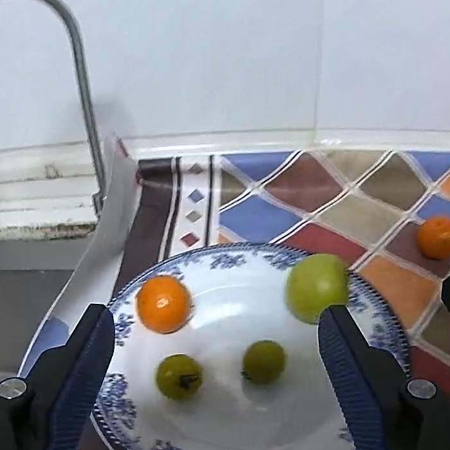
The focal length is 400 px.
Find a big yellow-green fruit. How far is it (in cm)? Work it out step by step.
Pixel: (318, 282)
Edge pixels: (287, 306), (346, 266)
Span in pixels = √((346 - 287)² + (306 - 266)²) = 71 px
Real span ≈ 4.9 cm
Distance = focal length × real span / span in pixels = 400 × 4.9 / 71 = 27.6 cm
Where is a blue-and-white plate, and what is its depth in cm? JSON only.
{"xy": [237, 445], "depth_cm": 19.9}
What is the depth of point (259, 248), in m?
0.336
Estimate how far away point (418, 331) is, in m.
0.263
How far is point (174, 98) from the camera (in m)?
0.410
